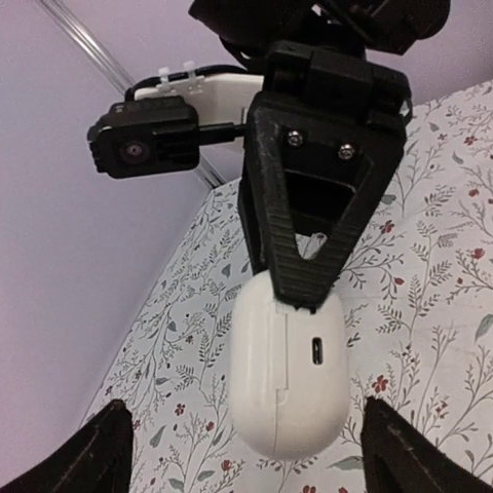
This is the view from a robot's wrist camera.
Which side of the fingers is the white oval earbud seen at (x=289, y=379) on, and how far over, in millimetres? right 12 millimetres
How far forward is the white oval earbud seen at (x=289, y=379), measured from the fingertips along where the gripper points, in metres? 0.007 metres
